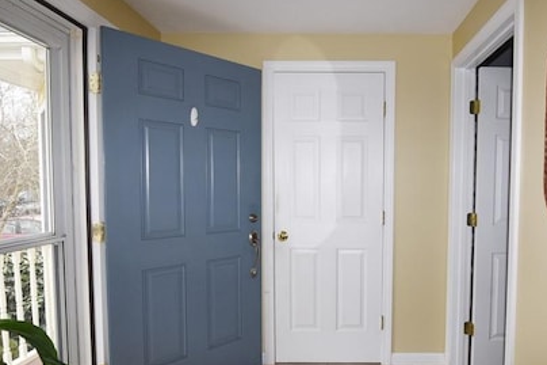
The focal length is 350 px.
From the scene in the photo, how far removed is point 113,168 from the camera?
1.95 m

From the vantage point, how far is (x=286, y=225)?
2507mm

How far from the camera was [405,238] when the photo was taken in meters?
2.36

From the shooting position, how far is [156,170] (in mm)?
2061

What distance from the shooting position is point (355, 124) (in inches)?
95.4

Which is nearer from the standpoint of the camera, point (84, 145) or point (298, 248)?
point (84, 145)

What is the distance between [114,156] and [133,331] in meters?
0.93

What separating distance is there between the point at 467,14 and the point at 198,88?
1.68m

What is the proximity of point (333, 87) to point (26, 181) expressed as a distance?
177 centimetres

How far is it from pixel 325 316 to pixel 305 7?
2032 mm

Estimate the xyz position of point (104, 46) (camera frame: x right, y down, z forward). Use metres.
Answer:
(-0.81, -0.66, 1.97)

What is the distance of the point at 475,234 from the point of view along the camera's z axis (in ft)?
6.84

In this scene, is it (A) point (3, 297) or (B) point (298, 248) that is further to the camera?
(B) point (298, 248)

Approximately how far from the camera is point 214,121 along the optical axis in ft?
7.39

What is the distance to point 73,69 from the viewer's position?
1.99 m

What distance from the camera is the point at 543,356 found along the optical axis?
110cm

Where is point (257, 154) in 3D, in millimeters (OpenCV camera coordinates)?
(-83, -185, 2435)

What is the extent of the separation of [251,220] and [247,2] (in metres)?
1.32

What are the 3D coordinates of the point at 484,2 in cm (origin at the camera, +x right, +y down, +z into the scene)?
(114, -98, 179)

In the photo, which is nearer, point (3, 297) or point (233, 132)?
point (3, 297)

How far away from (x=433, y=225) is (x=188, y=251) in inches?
64.1
